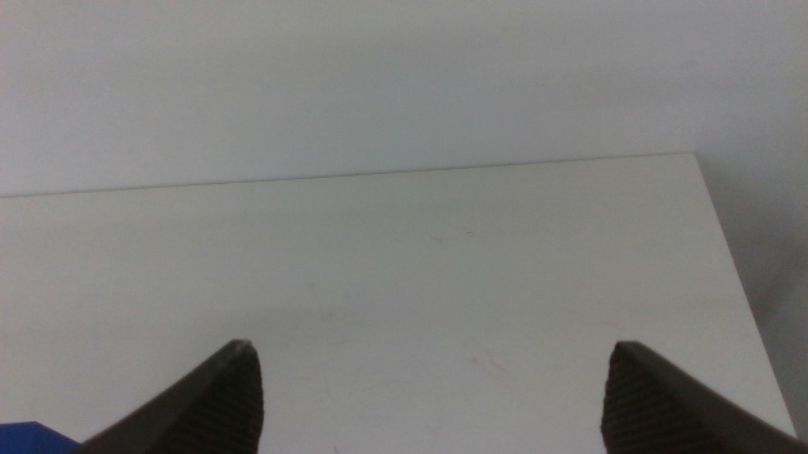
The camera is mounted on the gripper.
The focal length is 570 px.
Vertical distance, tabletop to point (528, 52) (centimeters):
12.6
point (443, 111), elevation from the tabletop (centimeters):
6.8
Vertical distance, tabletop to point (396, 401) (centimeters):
0.0
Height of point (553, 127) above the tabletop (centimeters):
3.6
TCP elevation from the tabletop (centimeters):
33.8
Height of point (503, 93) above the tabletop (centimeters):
8.5
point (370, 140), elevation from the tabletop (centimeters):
3.7
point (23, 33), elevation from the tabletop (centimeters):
19.8
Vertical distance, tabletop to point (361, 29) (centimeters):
16.5
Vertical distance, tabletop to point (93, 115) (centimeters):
9.8
